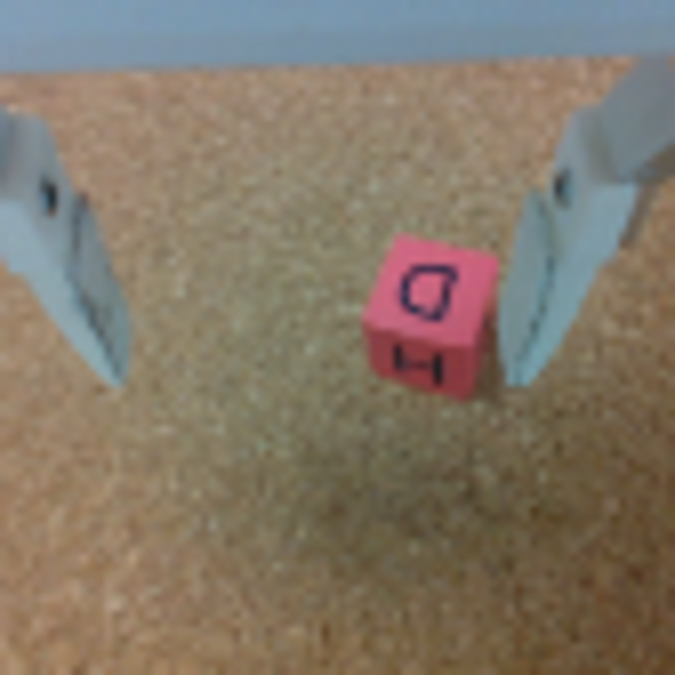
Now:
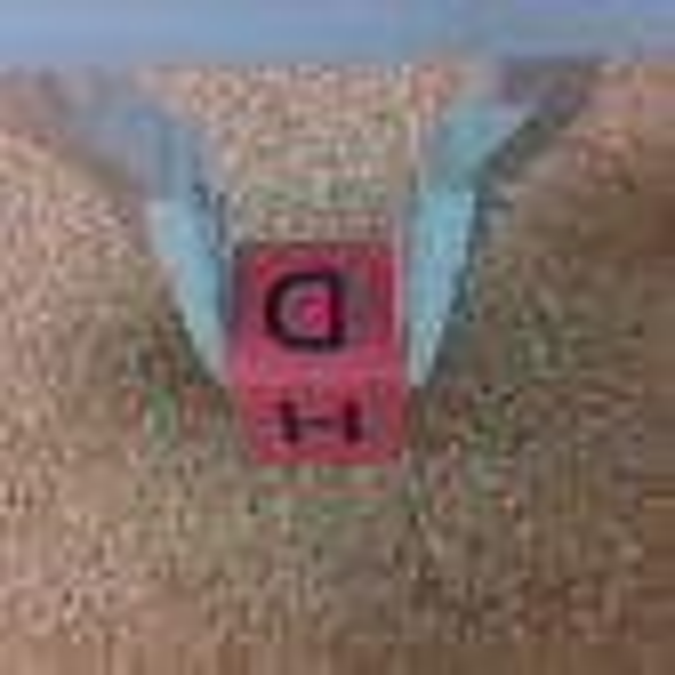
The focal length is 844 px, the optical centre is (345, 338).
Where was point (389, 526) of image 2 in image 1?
[454, 451]
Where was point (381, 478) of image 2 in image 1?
[455, 417]
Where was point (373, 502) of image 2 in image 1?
[447, 433]
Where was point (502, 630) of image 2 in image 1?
[511, 533]
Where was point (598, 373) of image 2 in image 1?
[626, 385]
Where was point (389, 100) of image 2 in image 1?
[530, 148]
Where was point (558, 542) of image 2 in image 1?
[564, 488]
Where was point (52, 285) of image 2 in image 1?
[261, 235]
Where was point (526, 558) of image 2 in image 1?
[539, 493]
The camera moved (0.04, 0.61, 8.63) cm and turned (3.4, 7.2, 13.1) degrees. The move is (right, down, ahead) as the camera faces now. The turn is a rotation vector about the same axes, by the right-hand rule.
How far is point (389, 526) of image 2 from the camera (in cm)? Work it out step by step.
In image 1: (454, 451)
Lens distortion: small
Corrected for the turn = (454, 451) rotated by (-3.4, -7.2, -13.1) degrees = (377, 485)
Disparity in y = 485 - 526 = -41 px
Pixels from centre = 485 - 338 = 147 px
Depth = (focal length * move down - pixels from centre * move ahead) / disparity = (844 * 0.61 - 147 * 8.63) / (-41) = (514.84 - 1268.61) / (-41) = -753.77 / (-41) = 18.4 cm
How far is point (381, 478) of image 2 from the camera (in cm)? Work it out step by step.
In image 1: (455, 417)
Lens distortion: small
Corrected for the turn = (455, 417) rotated by (-3.4, -7.2, -13.1) degrees = (370, 452)
Disparity in y = 452 - 478 = -26 px
Pixels from centre = 452 - 338 = 114 px
Depth = (focal length * move down - pixels from centre * move ahead) / disparity = (844 * 0.61 - 114 * 8.63) / (-26) = (514.84 - 983.82) / (-26) = -468.98 / (-26) = 18.0 cm
